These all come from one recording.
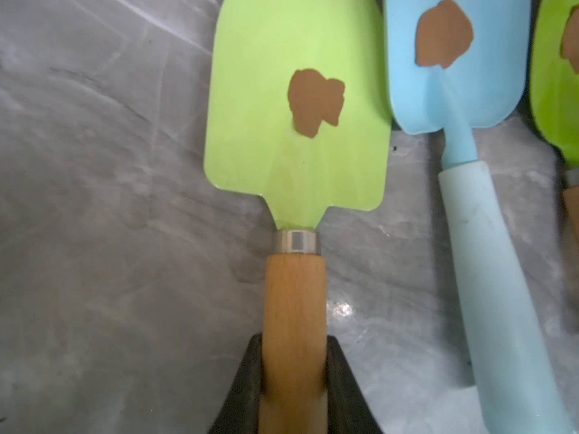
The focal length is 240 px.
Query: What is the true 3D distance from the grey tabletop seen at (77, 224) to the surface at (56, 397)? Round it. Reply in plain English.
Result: 2 inches or so.
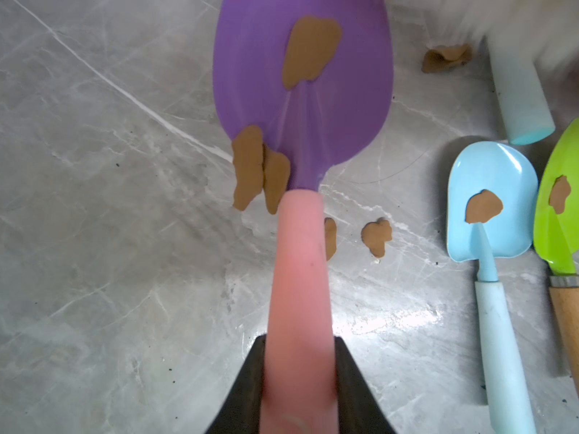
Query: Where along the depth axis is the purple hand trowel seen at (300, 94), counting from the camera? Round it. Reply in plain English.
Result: The depth is 4 inches.
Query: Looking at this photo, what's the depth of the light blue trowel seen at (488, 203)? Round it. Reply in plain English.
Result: About 7 inches from the camera.
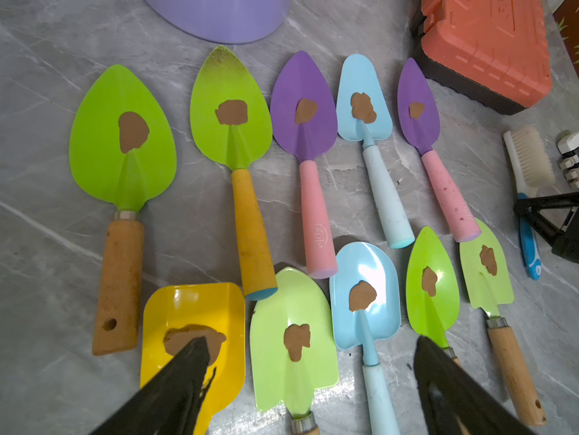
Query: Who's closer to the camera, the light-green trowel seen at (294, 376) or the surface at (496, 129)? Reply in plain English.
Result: The light-green trowel seen at (294, 376), I think.
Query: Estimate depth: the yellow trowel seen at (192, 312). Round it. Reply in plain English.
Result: It's roughly 7 inches from the lens.
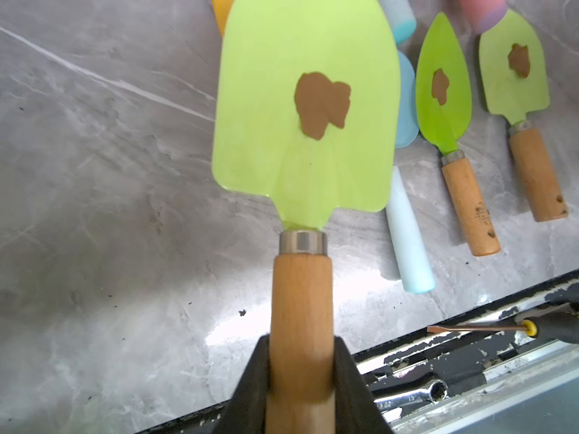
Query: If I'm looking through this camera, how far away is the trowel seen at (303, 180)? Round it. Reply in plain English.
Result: I'd estimate 4 inches.
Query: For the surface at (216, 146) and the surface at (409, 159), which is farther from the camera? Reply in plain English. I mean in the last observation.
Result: the surface at (409, 159)
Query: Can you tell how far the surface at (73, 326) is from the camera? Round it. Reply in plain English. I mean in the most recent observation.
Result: The camera is 8 inches from the surface at (73, 326).
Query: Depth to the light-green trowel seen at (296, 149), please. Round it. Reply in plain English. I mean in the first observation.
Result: Around 4 inches.
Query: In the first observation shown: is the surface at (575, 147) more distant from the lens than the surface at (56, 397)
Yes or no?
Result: yes
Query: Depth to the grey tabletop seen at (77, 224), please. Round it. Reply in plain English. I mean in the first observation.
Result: Estimated at 3 inches.
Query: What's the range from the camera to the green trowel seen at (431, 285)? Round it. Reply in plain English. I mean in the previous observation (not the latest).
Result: It's 10 inches away.
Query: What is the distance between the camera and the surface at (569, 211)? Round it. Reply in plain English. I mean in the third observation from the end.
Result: Roughly 7 inches from the viewpoint.
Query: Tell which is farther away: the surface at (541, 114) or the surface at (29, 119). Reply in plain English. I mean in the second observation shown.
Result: That would be the surface at (29, 119).
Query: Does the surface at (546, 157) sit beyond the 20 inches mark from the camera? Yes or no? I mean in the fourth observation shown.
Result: no
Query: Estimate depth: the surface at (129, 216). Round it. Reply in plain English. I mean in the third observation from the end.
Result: Looks like 8 inches.
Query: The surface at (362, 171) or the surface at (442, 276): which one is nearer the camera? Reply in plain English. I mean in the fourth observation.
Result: The surface at (362, 171) is closer to the camera.
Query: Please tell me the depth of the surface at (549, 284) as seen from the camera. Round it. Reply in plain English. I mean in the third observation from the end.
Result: The camera is 8 inches from the surface at (549, 284).
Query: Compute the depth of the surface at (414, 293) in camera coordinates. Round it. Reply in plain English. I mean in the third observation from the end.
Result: Around 8 inches.
